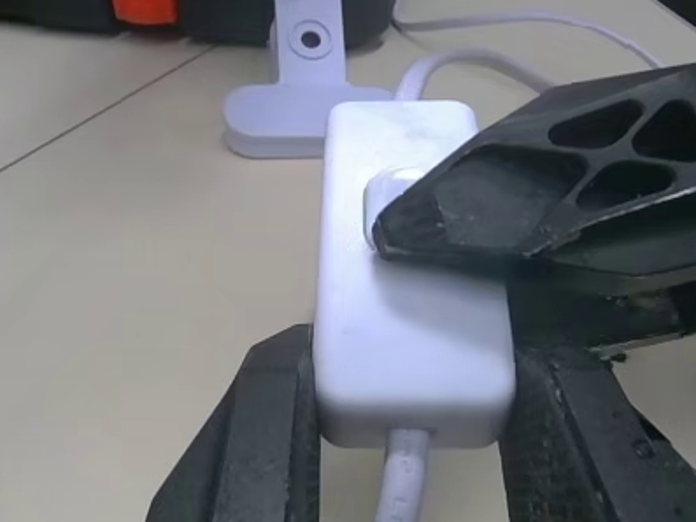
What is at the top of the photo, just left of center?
It is a pale plastic stand or bracket with a rounded base and a round hole in its upright part.
Q: distance between the spot at (x=386, y=188) and the switch at (x=409, y=270)? Reply in plain English.
My estimate is 0.5 inches.
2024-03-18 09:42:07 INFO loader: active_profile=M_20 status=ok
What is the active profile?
M_20
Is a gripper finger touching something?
Yes, it is.
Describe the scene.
Dark gripper fingers surround a white rectangular box with cords at both ends, and one fingertip rests on a raised button or switch on its face. Behind it, on a beige surface, are a pale plastic stand, a cable, and part of a black object with an orange-red patch.
Find the distance between the spot at (x=28, y=51) and the camera. Reply in plain English.
I'd say 13.4 inches.
